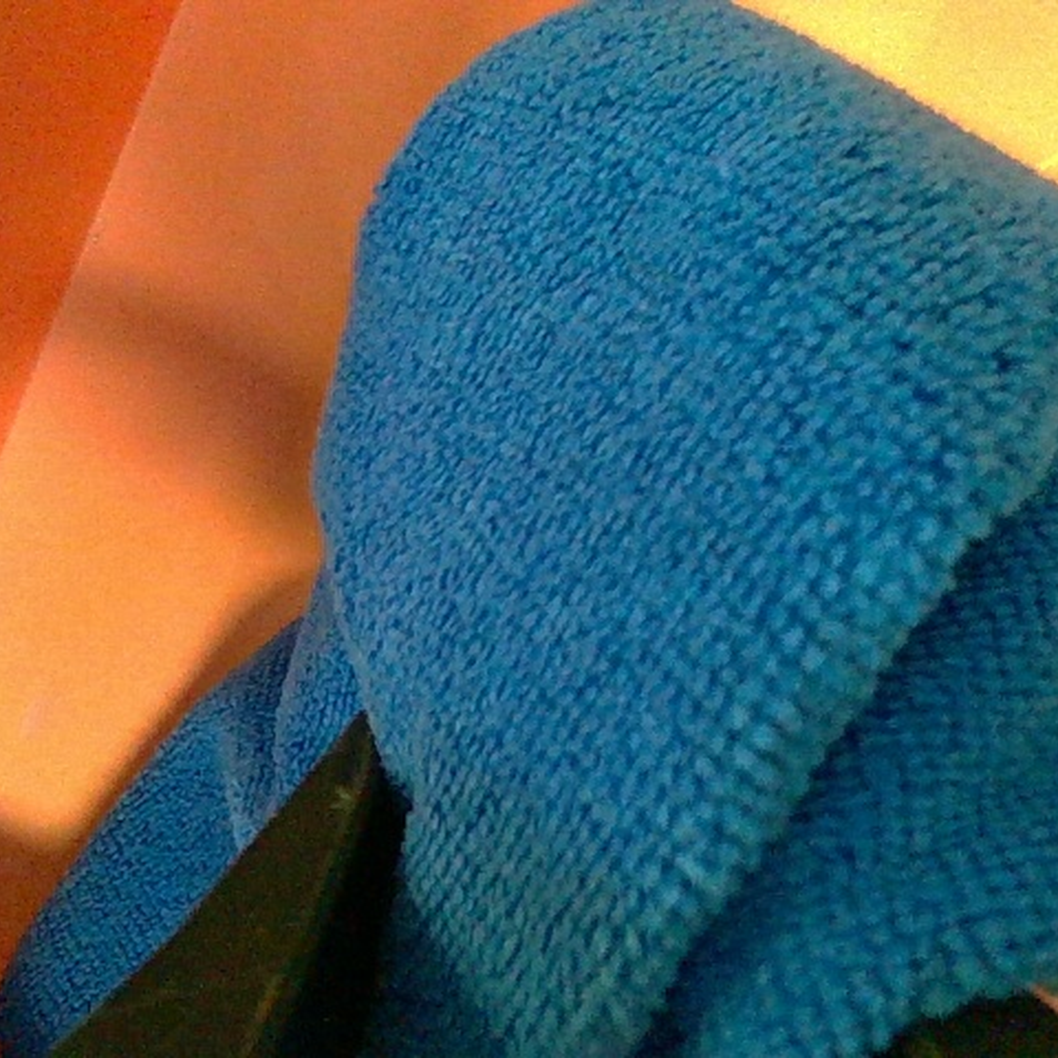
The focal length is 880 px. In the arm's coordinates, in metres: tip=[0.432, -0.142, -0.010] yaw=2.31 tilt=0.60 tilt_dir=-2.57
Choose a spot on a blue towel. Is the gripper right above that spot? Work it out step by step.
Blue towel: at (684, 505)
Going straight down, the gripper lands at: (510, 736)
Offset right in the image ≈ 0.004 m
Offset up in the image ≈ 0.024 m
Image right, in the arm's axes = (cos(yaw), sin(yaw)) = (cos(2.31), sin(2.31)) = (-0.674, 0.739)
Image up, in the arm's axes = (-sin(yaw), cos(yaw)) = (-0.739, -0.674)
Move = offset right × image right + offset up × image up = 0.004 × (-0.674, 0.739) + 0.024 × (-0.739, -0.674) = (-0.020, -0.013) m
New position = tip + move = (0.432, -0.142) + (-0.020, -0.013) = (0.412, -0.155) m
Distance to move = √((-0.020)² + (-0.013)²) = 0.024 m
Lined up (within 0.02 m)? 0.024 ≥ 0.02, so no
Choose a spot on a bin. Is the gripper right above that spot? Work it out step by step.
Bin: at (3, 439)
Going straight down, the gripper lands at: (510, 736)
Offset right in the image ≈ -0.089 m
Offset up in the image ≈ 0.047 m
Image right, in the arm's axes = (cos(yaw), sin(yaw)) = (cos(2.31), sin(2.31)) = (-0.674, 0.739)
Image up, in the arm's axes = (-sin(yaw), cos(yaw)) = (-0.739, -0.674)
Move = offset right × image right + offset up × image up = -0.089 × (-0.674, 0.739) + 0.047 × (-0.739, -0.674) = (0.025, -0.097) m
New position = tip + move = (0.432, -0.142) + (0.025, -0.097) = (0.457, -0.239) m
Distance to move = √(0.025² + (-0.097)²) = 0.100 m
Lined up (within 0.02 m)? 0.100 ≥ 0.02, so no
